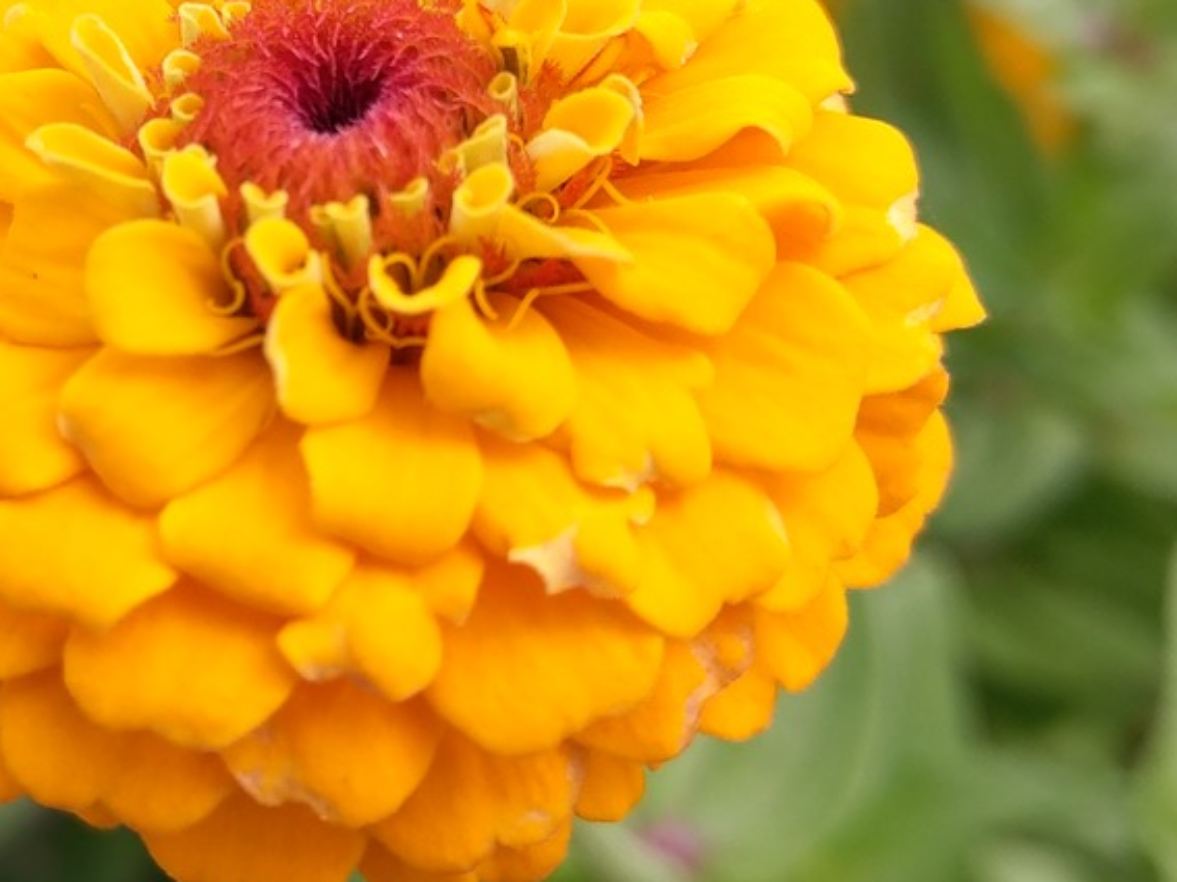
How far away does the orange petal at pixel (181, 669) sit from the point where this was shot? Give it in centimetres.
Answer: Approx. 9.8 cm
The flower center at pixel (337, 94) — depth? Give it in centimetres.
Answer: Approx. 11.7 cm
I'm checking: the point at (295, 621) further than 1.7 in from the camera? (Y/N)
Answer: Y
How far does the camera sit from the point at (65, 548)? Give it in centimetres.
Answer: Approx. 9.9 cm
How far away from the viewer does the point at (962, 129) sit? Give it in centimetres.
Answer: Approx. 25.8 cm
